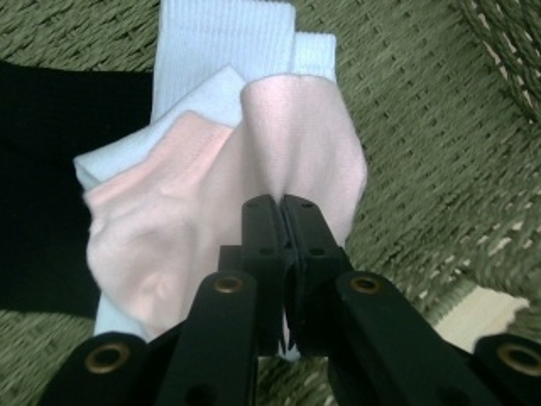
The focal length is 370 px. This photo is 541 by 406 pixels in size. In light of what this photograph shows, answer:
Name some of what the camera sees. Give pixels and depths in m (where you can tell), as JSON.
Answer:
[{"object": "pale blue ribbed sock", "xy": [227, 41], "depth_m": 0.186}, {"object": "pink sock", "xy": [222, 222]}]

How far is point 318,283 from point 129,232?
88mm

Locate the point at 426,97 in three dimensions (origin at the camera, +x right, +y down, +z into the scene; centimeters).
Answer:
(9.8, -6.7, 24.0)

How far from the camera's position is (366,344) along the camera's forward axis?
60 millimetres

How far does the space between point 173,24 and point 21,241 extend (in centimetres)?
12.8

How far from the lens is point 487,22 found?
0.240 metres

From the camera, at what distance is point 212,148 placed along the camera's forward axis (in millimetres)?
162

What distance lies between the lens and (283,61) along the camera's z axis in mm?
192

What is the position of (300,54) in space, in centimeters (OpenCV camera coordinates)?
(1.6, -8.1, 20.3)

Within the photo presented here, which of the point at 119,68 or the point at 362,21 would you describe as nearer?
the point at 119,68

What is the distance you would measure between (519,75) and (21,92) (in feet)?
0.947

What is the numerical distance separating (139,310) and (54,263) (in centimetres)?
5.2

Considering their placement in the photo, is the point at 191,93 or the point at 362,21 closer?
the point at 191,93

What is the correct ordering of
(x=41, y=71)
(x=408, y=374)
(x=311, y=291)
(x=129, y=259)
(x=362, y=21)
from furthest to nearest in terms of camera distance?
(x=362, y=21), (x=41, y=71), (x=129, y=259), (x=311, y=291), (x=408, y=374)

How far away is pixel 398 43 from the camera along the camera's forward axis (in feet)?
0.769

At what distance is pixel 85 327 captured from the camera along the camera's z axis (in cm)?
17.7

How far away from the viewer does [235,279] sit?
7.3cm

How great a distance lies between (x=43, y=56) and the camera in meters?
0.174
